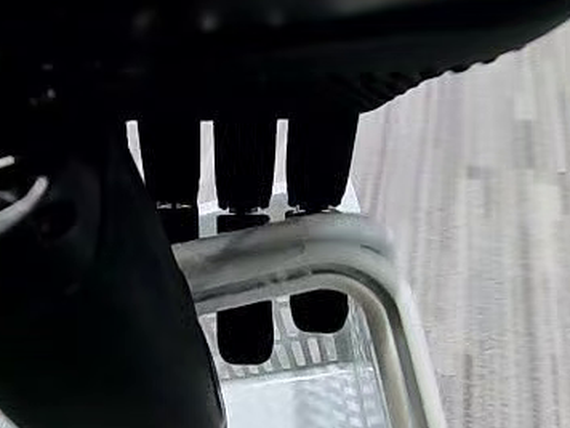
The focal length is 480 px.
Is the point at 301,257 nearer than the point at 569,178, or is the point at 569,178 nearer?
the point at 301,257

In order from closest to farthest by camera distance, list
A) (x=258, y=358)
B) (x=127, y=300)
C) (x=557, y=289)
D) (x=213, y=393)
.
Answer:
(x=127, y=300) → (x=213, y=393) → (x=258, y=358) → (x=557, y=289)

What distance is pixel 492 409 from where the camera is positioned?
0.629 m

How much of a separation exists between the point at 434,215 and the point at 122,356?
84.6 centimetres

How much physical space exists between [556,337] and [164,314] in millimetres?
754

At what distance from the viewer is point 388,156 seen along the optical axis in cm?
97.0

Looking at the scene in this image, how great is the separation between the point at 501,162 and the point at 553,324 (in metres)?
0.333

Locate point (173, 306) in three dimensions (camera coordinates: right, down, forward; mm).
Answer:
(-16, 13, 68)

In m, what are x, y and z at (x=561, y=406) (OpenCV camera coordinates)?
(0.332, 0.238, 0.635)

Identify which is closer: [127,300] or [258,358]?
[127,300]

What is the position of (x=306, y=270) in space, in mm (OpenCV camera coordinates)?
(4, 10, 87)

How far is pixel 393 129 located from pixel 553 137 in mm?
272

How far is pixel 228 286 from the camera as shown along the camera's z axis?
0.085m

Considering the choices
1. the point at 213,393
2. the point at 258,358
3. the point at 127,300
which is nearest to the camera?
the point at 127,300

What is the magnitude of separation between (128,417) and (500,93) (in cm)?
113.9

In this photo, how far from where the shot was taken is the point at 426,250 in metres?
0.811

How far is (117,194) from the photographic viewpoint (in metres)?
0.057

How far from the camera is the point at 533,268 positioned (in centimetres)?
78.5

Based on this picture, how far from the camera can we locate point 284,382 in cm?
48.2

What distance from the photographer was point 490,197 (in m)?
0.890

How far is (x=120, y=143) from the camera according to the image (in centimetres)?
6.0

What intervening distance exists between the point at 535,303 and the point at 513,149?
1.096 feet
